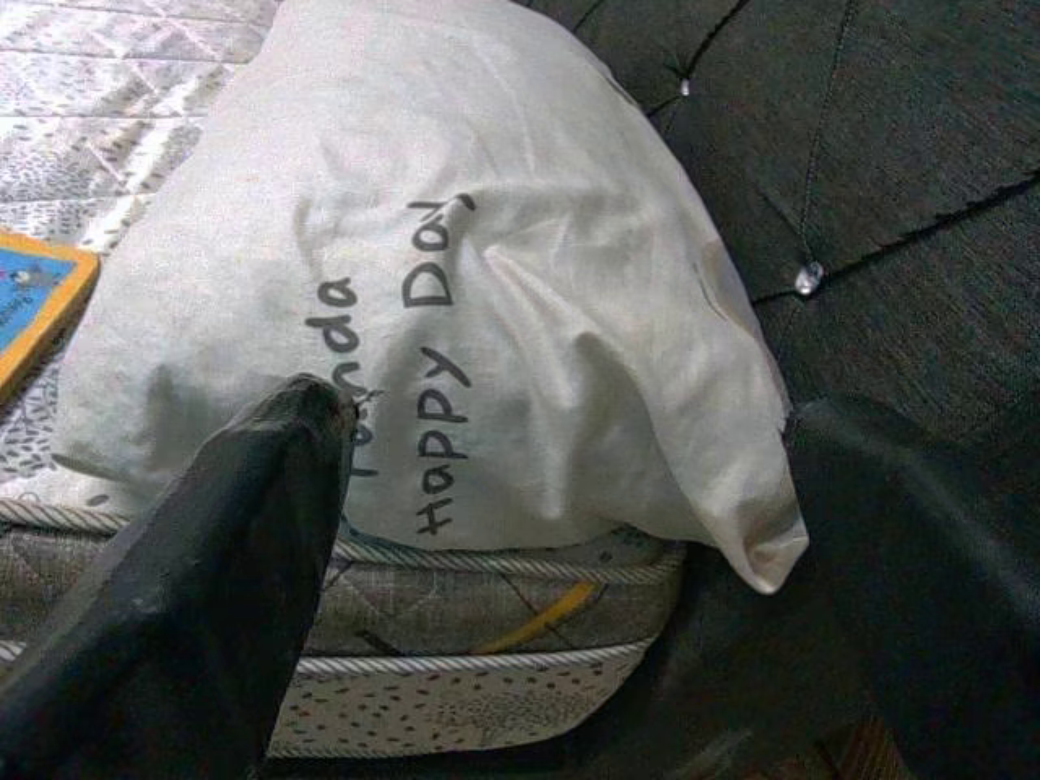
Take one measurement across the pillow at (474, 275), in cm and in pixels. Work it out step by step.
Actual size ≈ 30.0 cm
Opposite edges: (130, 231), (752, 311)
Size in pixels = √((752 - 130)² + (311 - 231)²) = 627 px
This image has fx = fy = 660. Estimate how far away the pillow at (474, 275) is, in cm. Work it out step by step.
Distance from the camera = focal length × actual size / size in pixels = 660 × 30.0 / 627 = 31.6 cm
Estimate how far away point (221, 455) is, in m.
0.07
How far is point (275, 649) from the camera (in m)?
0.07
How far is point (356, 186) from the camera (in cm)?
29.6
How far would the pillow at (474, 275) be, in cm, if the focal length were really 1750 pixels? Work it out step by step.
Distance from the camera = focal length × actual size / size in pixels = 1750 × 30.0 / 627 = 83.7 cm
